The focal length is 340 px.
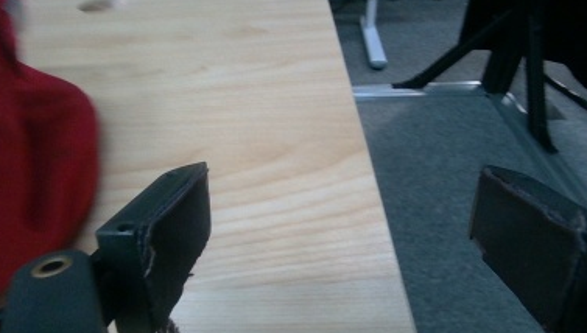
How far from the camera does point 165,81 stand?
25.3cm

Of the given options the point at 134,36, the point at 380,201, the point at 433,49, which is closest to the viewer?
the point at 380,201

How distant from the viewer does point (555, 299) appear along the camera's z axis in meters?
0.064

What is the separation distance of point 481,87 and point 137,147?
138.1 centimetres

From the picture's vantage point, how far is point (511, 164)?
1005 millimetres

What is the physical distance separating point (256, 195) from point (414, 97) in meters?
1.248

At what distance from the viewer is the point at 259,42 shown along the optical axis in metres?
0.293

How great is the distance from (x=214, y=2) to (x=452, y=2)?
201.8 centimetres

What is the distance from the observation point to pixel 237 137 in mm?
202

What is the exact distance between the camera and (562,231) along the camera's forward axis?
0.062 meters

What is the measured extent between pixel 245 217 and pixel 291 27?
0.217 m

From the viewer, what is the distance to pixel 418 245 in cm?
83.8

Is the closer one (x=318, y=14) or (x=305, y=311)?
(x=305, y=311)

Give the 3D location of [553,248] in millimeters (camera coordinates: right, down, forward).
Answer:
(51, 16, 64)

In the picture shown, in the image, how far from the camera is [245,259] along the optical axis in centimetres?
14.3

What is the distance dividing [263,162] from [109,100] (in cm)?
13.2

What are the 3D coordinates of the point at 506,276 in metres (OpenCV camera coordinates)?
(0.051, 0.026, 0.079)

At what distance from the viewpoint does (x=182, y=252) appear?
8.2cm

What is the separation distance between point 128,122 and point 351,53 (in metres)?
1.460

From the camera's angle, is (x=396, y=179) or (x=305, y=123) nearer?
(x=305, y=123)

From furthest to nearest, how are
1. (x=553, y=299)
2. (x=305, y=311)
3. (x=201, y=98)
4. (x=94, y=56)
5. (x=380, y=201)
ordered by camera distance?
(x=94, y=56) → (x=201, y=98) → (x=380, y=201) → (x=305, y=311) → (x=553, y=299)

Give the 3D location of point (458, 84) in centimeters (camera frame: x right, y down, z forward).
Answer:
(63.6, -31.5, 127.6)

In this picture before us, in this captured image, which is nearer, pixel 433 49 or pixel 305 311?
pixel 305 311
